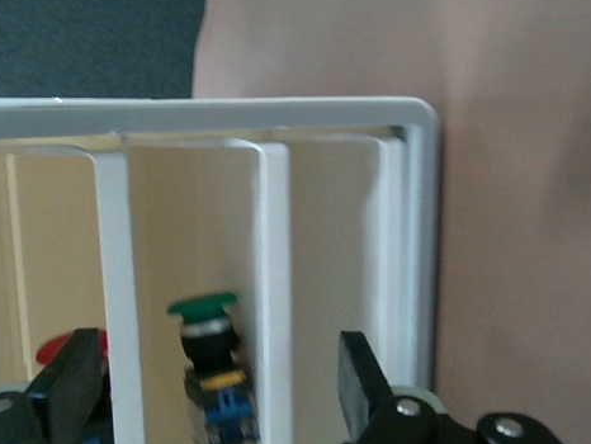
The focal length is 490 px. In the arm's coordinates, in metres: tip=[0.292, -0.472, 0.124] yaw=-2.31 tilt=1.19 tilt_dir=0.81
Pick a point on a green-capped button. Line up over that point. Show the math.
Green-capped button: pixel (203, 307)
Spot straight below the gripper: (503, 310)
Gap right in the picture ≈ -0.100 m
Gap up in the picture ≈ -0.014 m
Picture right, in the arm's axes = (cos(yaw), sin(yaw)) = (cos(-2.31), sin(-2.31)) = (-0.674, -0.739)
Picture up, in the arm's axes = (-sin(yaw), cos(yaw)) = (0.739, -0.674)
Move = gap right * picture right + gap up * picture up = -0.100 * (-0.674, -0.739) + (-0.014) * (0.739, -0.674) = (0.057, 0.083) m
Goal = tip + move = (0.292, -0.472) + (0.057, 0.083) = (0.349, -0.389) m
Distance to move = sqrt(0.057^2 + 0.083^2) = 0.101 m
Lined up before moving (within 0.02 m)? 0.101 >= 0.02, so no
